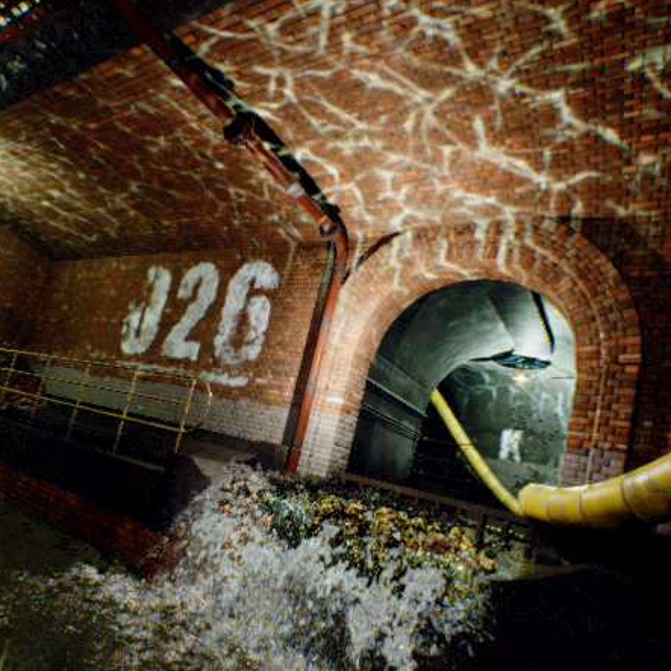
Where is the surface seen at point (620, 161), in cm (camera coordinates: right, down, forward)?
(317, -191, 604)

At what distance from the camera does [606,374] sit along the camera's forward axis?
5.99m

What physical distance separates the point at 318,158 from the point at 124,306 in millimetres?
6593

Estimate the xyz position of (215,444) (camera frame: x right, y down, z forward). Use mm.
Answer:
(-2197, 2005, 8479)

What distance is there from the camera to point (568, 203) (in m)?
6.74

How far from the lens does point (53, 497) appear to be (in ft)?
22.6

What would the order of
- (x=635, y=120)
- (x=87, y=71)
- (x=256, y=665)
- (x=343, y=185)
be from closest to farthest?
(x=256, y=665) → (x=635, y=120) → (x=87, y=71) → (x=343, y=185)

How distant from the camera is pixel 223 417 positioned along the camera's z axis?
8.74 m

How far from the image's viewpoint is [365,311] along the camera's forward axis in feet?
26.5

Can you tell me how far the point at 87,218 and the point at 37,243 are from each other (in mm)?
3304

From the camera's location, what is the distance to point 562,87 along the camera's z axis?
5.40 meters

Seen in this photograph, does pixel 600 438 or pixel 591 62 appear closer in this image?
pixel 591 62

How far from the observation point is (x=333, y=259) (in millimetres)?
8744

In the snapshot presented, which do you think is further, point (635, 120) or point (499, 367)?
point (499, 367)

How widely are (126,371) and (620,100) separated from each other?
9.67 meters

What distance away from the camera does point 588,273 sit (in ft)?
21.3

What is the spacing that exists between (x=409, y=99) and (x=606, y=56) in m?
1.89

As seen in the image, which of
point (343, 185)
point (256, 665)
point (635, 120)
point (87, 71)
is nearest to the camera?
point (256, 665)

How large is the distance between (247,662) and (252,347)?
5.38 meters

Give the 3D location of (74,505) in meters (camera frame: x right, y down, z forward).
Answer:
(-3.84, 2.50, 6.58)

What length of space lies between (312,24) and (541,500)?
5.10 m

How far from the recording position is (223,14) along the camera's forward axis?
4.95m

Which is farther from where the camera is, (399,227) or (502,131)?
(399,227)
